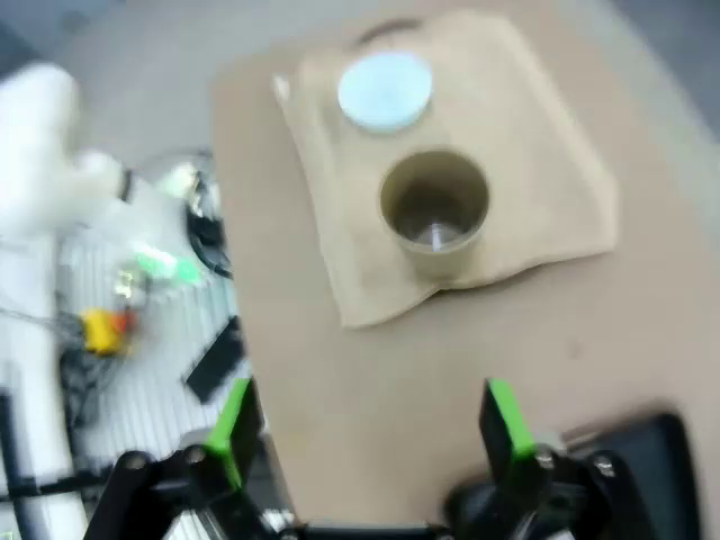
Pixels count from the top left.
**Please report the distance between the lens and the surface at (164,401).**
I'd estimate 0.632 metres.

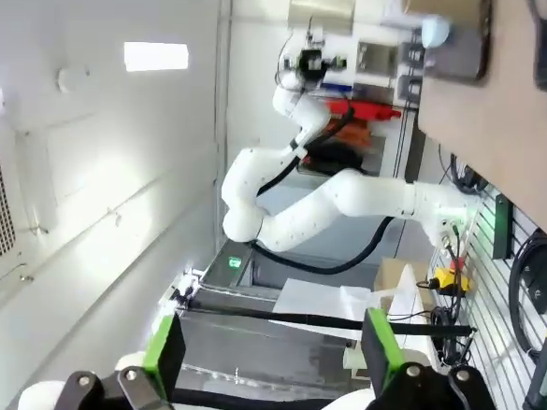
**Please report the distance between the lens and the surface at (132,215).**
I'd estimate 2.588 metres.

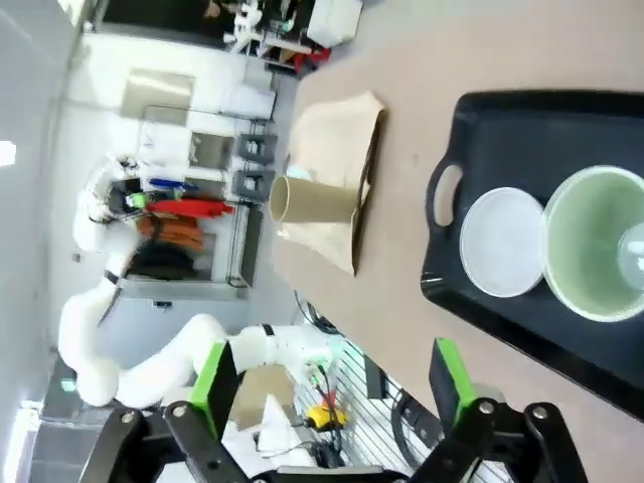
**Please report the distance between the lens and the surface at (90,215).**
I'd estimate 0.741 metres.

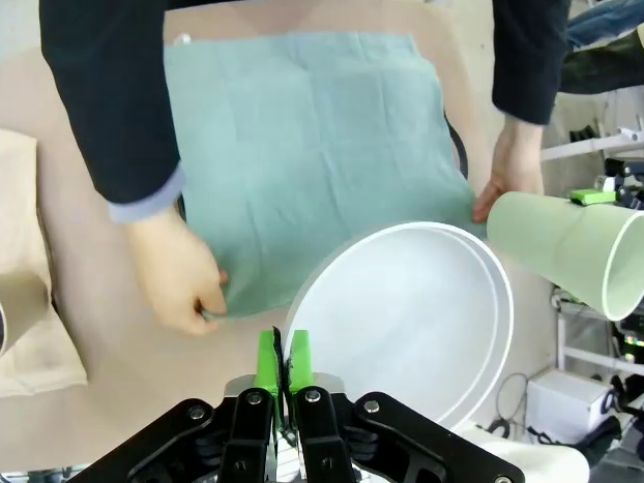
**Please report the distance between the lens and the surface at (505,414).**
I'd estimate 1.817 metres.

